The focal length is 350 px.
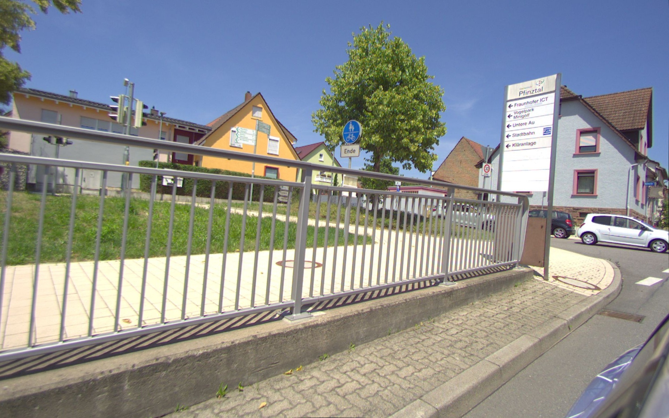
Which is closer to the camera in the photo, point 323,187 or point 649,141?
point 323,187

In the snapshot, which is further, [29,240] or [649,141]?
[649,141]

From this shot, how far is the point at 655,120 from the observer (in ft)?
85.7

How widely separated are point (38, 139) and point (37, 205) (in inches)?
675

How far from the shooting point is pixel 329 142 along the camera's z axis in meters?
14.0

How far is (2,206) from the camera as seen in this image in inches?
241

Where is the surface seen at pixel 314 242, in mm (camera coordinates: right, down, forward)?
(-344, 802, 7752)

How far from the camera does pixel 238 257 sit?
571cm

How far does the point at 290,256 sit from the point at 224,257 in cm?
113

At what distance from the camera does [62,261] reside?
4.80 meters

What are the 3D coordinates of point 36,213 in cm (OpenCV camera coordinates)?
(-530, 15, 624)

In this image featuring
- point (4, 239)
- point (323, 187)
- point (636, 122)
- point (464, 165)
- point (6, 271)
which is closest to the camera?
point (323, 187)

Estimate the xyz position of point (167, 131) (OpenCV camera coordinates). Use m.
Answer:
(-13.76, -6.00, 29.35)

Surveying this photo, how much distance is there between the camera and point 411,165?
13.8 m

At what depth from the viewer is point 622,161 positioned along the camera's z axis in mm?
22474

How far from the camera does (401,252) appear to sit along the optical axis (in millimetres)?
7496

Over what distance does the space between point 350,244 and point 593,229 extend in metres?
13.8

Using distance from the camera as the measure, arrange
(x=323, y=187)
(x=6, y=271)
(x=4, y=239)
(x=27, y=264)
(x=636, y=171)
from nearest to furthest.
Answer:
(x=323, y=187) → (x=6, y=271) → (x=27, y=264) → (x=4, y=239) → (x=636, y=171)

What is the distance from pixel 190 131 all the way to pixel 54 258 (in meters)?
28.2

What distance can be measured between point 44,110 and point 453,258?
3010 cm

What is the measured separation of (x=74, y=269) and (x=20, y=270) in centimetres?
52

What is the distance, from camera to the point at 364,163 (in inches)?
579

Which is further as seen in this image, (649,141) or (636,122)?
(649,141)
